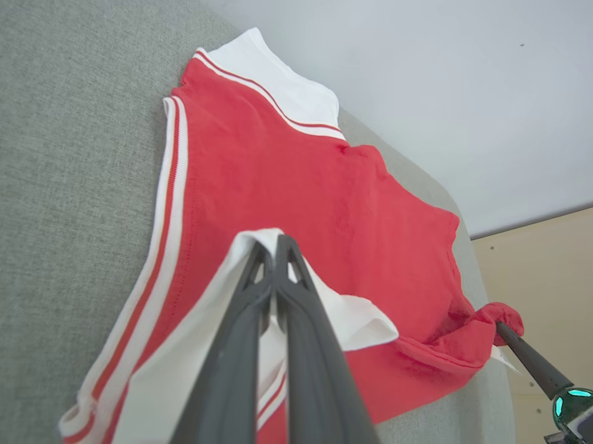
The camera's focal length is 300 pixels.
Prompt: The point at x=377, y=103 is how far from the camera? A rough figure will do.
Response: approx. 571 millimetres

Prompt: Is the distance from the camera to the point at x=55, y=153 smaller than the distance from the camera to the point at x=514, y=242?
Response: yes

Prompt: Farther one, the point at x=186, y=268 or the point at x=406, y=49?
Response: the point at x=406, y=49

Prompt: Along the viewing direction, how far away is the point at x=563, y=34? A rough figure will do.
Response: approx. 464 millimetres

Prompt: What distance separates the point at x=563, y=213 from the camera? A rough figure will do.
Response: approx. 1115 millimetres

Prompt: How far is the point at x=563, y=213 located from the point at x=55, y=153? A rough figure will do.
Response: approx. 1442 millimetres

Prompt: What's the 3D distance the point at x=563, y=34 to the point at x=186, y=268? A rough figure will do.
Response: approx. 643 millimetres

